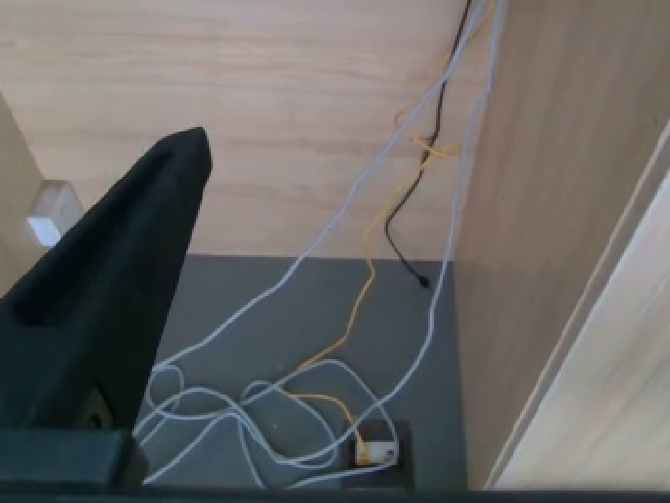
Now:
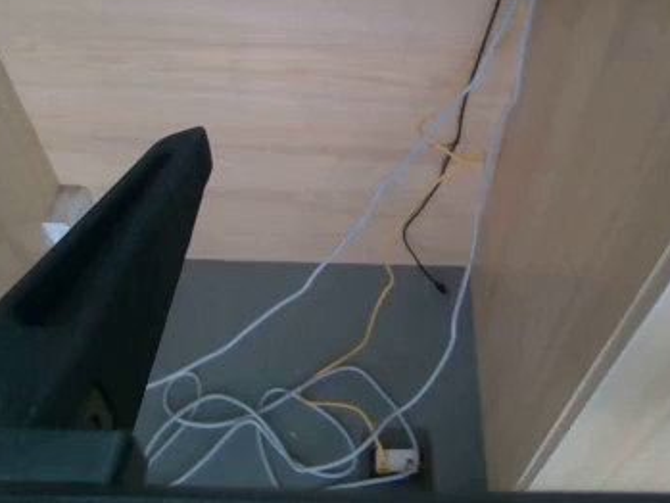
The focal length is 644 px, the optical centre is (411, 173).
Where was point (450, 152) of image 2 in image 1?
[428, 146]
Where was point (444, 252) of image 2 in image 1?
[426, 246]
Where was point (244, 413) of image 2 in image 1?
[226, 406]
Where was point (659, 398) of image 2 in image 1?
[620, 382]
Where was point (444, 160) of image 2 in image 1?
[423, 154]
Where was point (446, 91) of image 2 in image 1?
[422, 84]
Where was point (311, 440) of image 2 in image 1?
[293, 432]
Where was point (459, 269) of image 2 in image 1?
[439, 263]
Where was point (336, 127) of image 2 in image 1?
[315, 121]
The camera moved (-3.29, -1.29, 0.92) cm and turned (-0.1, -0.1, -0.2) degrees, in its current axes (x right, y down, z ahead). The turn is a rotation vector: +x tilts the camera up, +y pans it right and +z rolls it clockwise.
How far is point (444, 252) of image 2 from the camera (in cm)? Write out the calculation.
Match in image 1: (426, 246)
Lens distortion: small
With the camera's turn undone = (426, 246) rotated by (0.1, 0.1, 0.2) degrees = (427, 245)
Parallax in x = 427 - 444 = -17 px
Pixels from centre = 427 - 411 = 16 px
Depth = (focal length × move right - pixels from centre × move ahead) / parallax = (644 × (-3.29) - 16 × 0.92) / (-17) = (-2118.76 - 14.72) / (-17) = -2133.48 / (-17) = 125.5 cm
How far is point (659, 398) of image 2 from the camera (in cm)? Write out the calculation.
Match in image 1: (620, 382)
Lens distortion: small
With the camera's turn undone = (620, 382) rotated by (0.1, 0.1, 0.2) degrees = (620, 382)
Parallax in x = 620 - 659 = -39 px
Pixels from centre = 620 - 411 = 209 px
Depth = (focal length × move right - pixels from centre × move ahead) / parallax = (644 × (-3.29) - 209 × 0.92) / (-39) = (-2118.76 - 192.28) / (-39) = -2311.04 / (-39) = 59.3 cm
